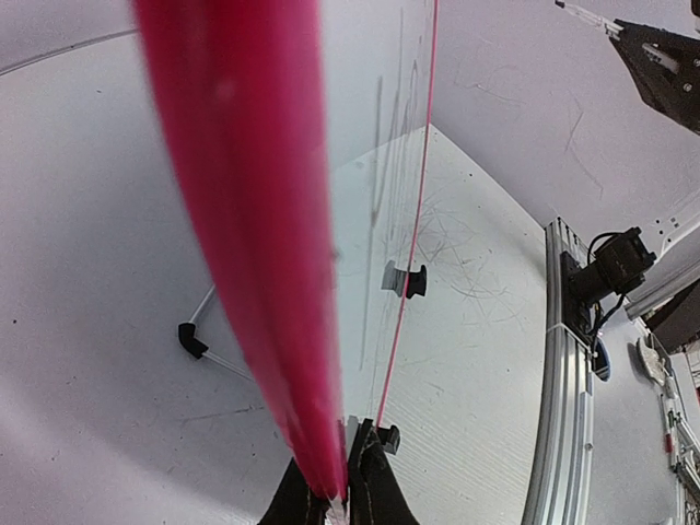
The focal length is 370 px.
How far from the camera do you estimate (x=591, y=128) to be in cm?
54.7

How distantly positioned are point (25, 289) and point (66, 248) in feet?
0.143

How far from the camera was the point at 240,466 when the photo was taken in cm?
20.4

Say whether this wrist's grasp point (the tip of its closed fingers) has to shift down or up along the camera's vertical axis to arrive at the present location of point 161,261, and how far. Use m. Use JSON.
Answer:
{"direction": "up", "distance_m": 0.047}

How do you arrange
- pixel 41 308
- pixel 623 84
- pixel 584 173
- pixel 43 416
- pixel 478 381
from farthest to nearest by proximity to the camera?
1. pixel 584 173
2. pixel 623 84
3. pixel 478 381
4. pixel 41 308
5. pixel 43 416

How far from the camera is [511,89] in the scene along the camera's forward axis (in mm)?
580

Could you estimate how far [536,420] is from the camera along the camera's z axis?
354 mm

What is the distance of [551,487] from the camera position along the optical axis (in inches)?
11.58

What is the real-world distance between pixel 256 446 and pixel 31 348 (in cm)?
16.1

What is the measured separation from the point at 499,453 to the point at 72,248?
408 mm

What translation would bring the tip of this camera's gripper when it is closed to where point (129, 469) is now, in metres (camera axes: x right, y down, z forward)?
(-0.124, 0.074, 0.076)

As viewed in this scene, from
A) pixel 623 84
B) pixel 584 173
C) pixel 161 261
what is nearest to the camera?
pixel 161 261

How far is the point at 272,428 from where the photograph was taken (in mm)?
230

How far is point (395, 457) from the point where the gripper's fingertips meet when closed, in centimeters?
19.8

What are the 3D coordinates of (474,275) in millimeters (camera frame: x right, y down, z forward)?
(165, 24, 441)

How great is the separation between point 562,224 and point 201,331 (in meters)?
0.698

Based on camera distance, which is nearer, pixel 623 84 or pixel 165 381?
pixel 165 381

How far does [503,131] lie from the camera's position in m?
0.630

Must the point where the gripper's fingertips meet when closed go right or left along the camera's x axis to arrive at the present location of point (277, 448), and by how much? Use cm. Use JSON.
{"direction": "left", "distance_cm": 4.2}

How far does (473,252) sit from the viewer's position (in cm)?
46.9

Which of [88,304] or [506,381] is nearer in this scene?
[88,304]

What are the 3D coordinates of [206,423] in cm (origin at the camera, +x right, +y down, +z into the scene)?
(-8.5, 10.7, 21.0)

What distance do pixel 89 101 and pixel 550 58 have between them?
0.687 metres

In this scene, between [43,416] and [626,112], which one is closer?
[43,416]

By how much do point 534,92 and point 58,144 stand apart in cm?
70.1

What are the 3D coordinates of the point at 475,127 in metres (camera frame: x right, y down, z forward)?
(0.257, -0.245, 0.651)

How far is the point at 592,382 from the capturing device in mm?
429
